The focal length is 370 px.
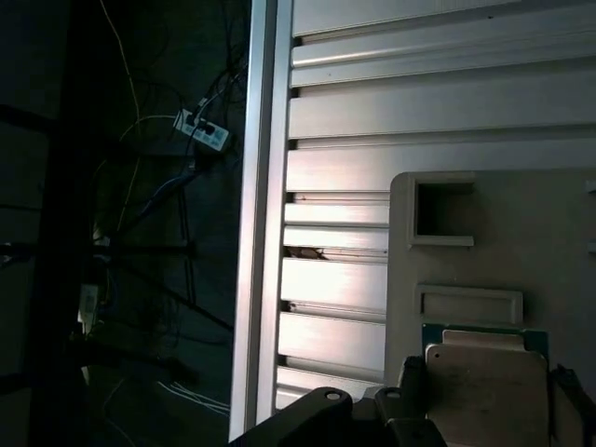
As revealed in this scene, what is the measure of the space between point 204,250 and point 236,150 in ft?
1.07

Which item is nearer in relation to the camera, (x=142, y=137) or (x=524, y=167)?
(x=524, y=167)

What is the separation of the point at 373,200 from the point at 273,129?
0.09 m

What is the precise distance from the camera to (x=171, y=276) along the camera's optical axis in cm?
118.0

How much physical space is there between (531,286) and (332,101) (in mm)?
163

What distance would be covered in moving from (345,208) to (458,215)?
7.5cm

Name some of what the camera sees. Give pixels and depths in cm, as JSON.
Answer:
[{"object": "cpu", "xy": [485, 391], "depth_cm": 12.3}]

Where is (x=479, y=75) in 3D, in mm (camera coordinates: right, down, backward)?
(117, -99, -236)

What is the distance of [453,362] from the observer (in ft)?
0.42

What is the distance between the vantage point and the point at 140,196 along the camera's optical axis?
124.0 cm

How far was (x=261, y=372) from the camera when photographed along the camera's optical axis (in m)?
0.25

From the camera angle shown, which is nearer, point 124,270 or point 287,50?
point 287,50

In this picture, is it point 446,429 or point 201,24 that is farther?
point 201,24

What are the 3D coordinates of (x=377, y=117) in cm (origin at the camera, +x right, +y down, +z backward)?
(5.3, -7.4, -24.4)

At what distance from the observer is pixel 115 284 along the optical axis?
48.00 inches

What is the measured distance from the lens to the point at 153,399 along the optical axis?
47.21 inches

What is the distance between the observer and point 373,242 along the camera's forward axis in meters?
0.24

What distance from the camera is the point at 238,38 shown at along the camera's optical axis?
3.875ft
